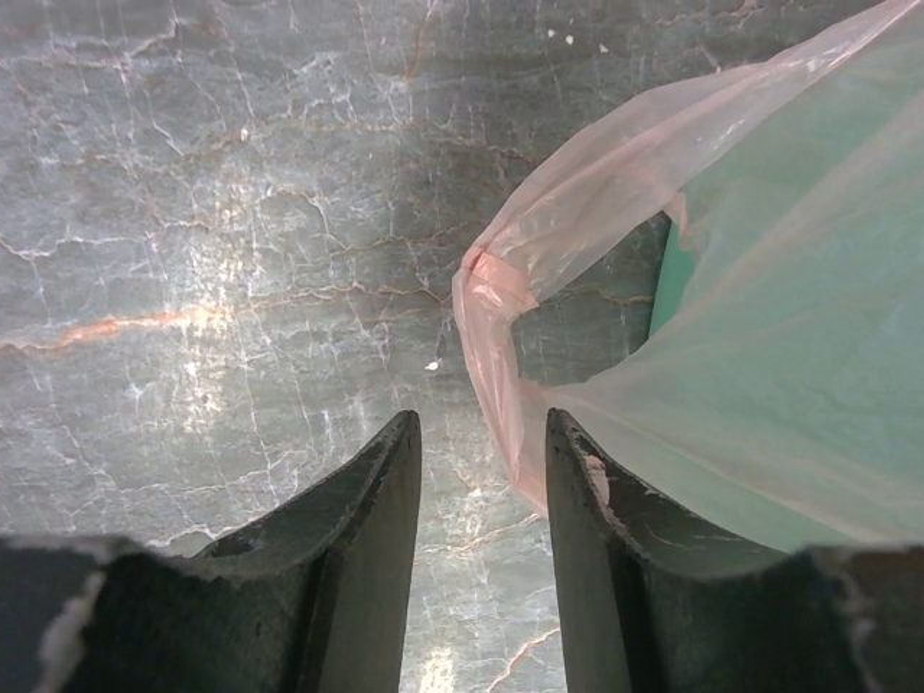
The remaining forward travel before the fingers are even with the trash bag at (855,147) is 127 mm.
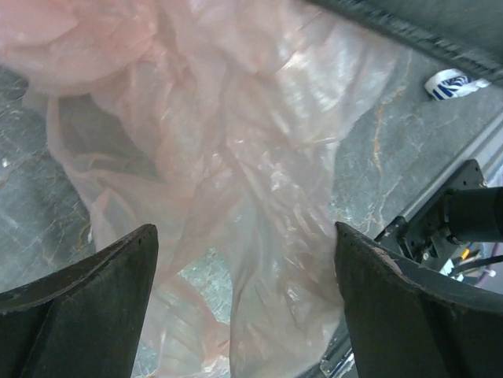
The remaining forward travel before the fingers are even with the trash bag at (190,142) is 107 mm.
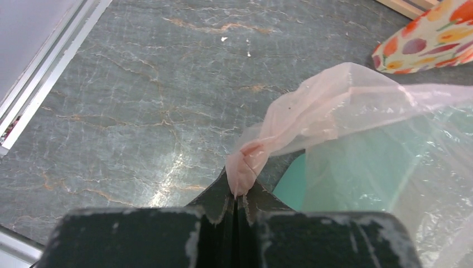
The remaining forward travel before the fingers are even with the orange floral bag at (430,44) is 187 mm.
